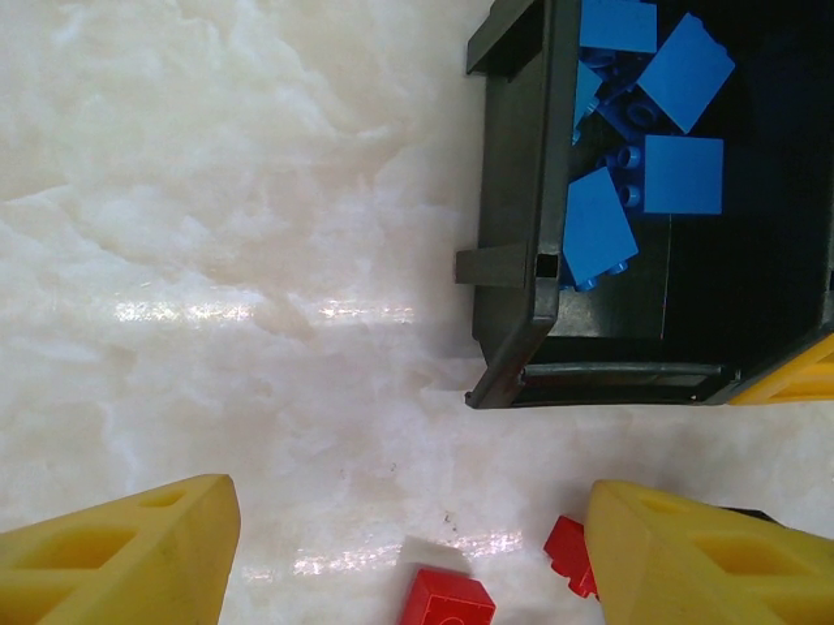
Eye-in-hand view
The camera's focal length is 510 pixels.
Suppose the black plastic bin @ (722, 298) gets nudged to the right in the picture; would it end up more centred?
No
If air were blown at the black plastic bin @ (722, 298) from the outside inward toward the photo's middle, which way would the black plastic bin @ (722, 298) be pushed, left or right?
Left
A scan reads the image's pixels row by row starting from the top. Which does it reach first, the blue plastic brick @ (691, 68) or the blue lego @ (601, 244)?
The blue plastic brick
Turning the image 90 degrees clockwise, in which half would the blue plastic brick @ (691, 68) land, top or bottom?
Bottom
